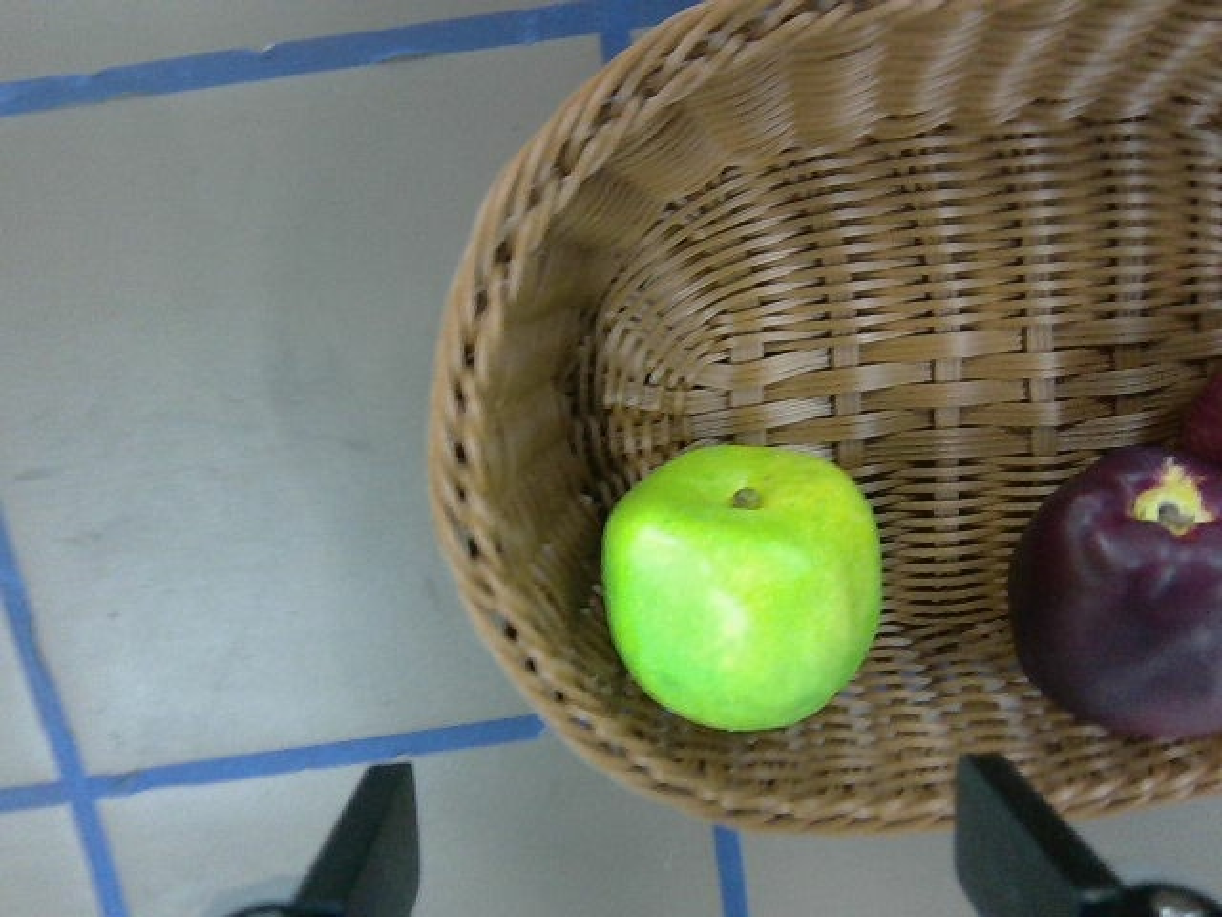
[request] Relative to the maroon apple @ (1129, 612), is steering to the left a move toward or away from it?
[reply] away from
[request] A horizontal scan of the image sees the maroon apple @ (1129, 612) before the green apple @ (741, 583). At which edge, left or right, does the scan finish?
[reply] left
